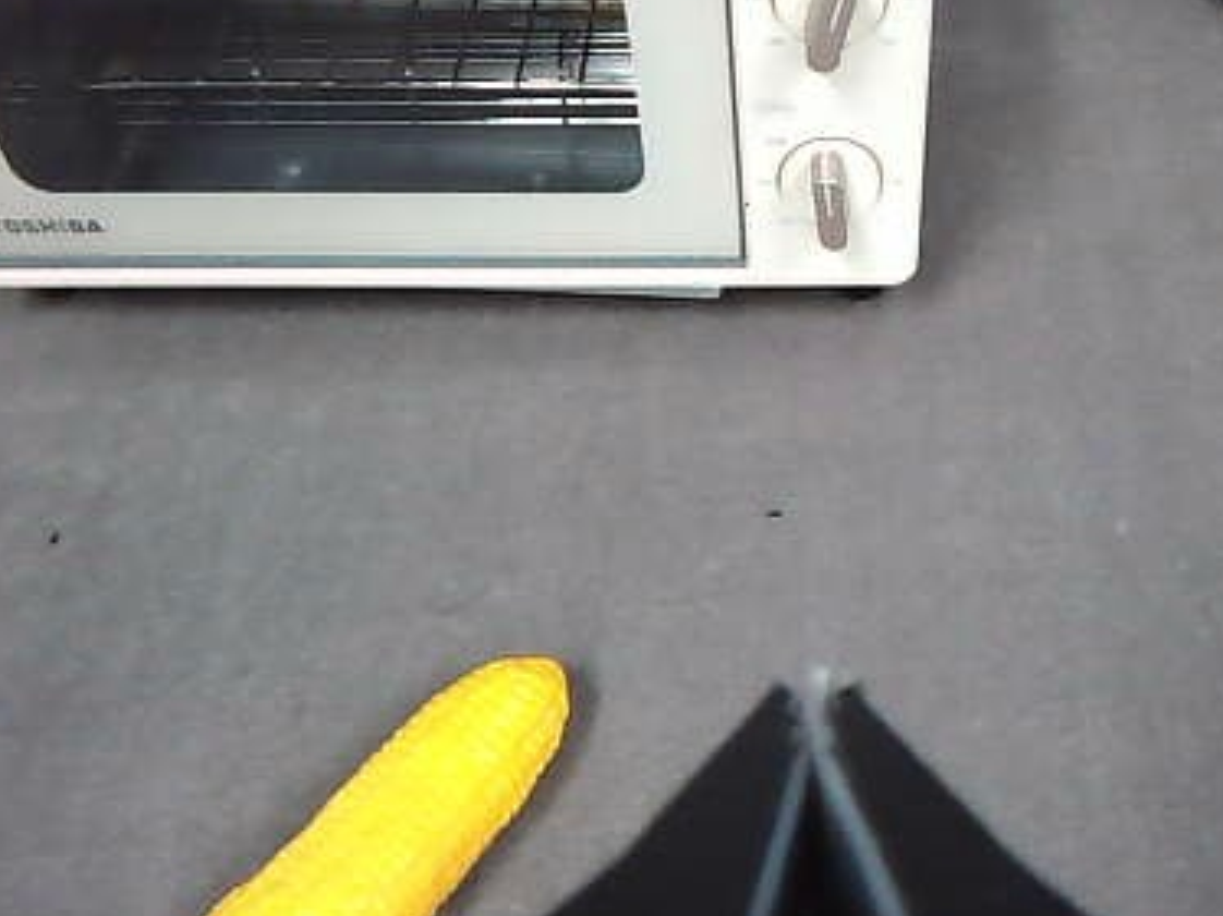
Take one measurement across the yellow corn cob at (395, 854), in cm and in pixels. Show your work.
Real size ≈ 4.1 cm
Opposite edges: (336, 793), (441, 901)
Size in the image = sqrt((441 - 336)^2 + (901 - 793)^2) = 151 px
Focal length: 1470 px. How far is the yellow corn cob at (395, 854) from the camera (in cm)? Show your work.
Distance from the camera = focal length * real size / size in the image = 1470 * 4.1 / 151 = 39.9 cm
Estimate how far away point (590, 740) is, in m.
0.460
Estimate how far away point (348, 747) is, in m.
0.458
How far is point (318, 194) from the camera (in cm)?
52.9
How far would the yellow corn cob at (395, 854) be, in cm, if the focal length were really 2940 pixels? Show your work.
Distance from the camera = focal length * real size / size in the image = 2940 * 4.1 / 151 = 79.8 cm
